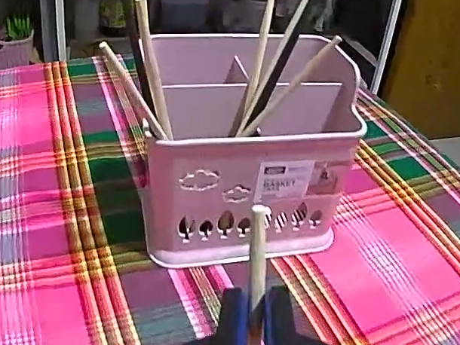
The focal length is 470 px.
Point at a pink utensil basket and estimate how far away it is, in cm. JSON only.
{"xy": [206, 175], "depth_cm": 29.1}
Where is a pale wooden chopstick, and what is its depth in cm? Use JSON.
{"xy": [281, 97], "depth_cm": 31.5}
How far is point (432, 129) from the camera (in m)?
1.85
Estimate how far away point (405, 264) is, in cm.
36.0
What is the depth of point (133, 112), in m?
0.49
